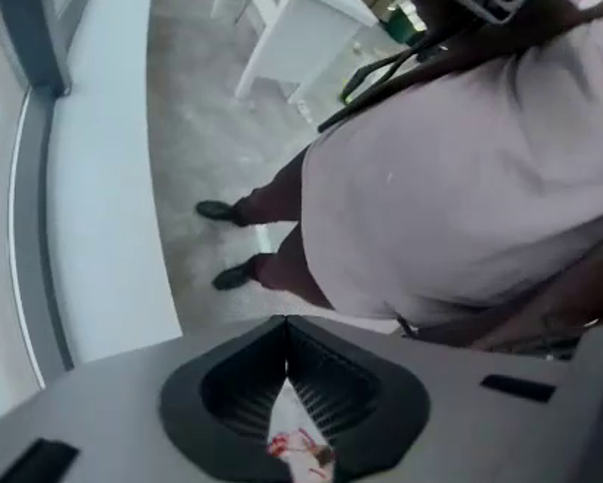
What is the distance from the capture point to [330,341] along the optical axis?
0.09 meters

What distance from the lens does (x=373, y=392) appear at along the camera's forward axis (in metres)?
0.06

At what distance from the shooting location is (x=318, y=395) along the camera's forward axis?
9.2 cm

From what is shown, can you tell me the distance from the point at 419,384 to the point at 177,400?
68 millimetres

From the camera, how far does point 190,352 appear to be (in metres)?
0.07

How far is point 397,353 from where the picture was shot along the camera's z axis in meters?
0.07

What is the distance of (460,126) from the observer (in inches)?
7.77

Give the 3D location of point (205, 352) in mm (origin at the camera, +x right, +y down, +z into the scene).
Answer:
(-34, 42, 75)

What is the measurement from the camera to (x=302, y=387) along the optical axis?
102mm

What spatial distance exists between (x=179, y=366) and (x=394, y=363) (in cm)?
7.1

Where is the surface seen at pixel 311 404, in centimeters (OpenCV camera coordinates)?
(0.6, 8.0, 9.8)

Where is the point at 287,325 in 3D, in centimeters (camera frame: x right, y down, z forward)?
(-0.6, 4.0, 10.3)

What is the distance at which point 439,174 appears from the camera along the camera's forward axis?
22.7 centimetres

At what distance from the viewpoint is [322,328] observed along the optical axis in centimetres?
9.7

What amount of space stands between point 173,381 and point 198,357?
0.047 ft

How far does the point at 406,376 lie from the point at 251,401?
0.06 meters
